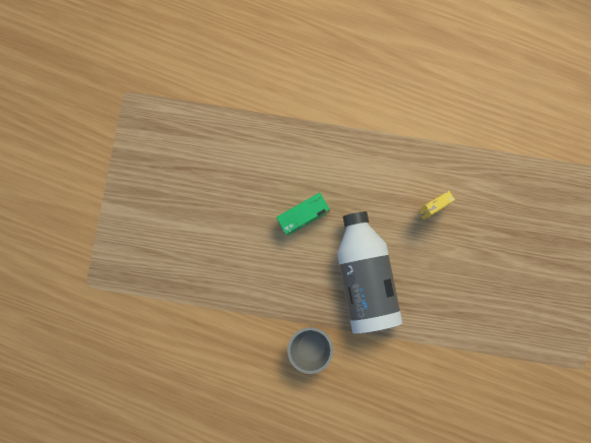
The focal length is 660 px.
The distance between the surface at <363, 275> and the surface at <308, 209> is 0.104 metres.
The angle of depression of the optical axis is 84 degrees.
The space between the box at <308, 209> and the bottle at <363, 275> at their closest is 0.017 metres.
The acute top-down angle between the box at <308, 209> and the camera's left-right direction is 29 degrees.
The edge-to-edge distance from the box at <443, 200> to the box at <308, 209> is 0.109 metres.
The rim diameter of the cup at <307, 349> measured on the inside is 0.047 metres.
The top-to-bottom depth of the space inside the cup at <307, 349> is 0.033 metres.
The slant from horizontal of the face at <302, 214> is 0 degrees.
